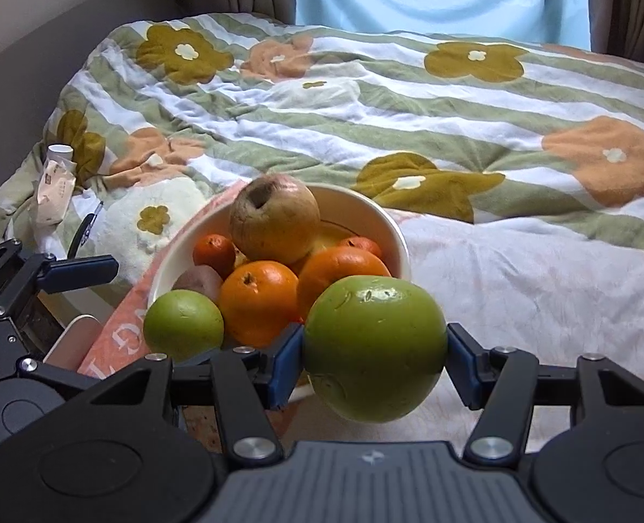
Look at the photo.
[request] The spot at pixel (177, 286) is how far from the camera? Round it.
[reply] Approximately 12 in.
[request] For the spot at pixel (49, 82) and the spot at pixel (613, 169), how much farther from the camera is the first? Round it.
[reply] The spot at pixel (49, 82) is 15 in farther back.
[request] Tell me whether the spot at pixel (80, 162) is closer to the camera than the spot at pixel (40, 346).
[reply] yes
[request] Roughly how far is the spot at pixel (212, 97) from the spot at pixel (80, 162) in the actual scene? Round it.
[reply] It comes to 16 in.
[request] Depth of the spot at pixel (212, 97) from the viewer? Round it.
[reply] Maybe 40 in.
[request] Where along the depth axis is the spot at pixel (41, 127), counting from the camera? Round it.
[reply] Looks like 38 in.
